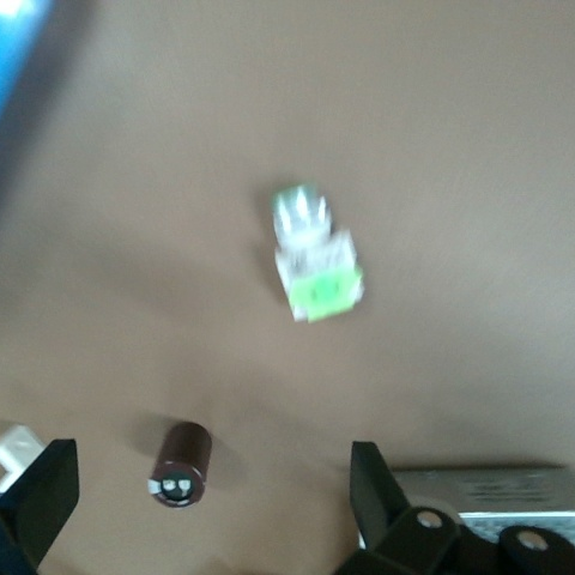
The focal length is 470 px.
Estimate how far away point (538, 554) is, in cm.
9.1
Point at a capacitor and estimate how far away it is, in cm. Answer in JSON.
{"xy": [180, 462], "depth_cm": 24.2}
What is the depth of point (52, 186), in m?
0.246
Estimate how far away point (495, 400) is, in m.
0.265
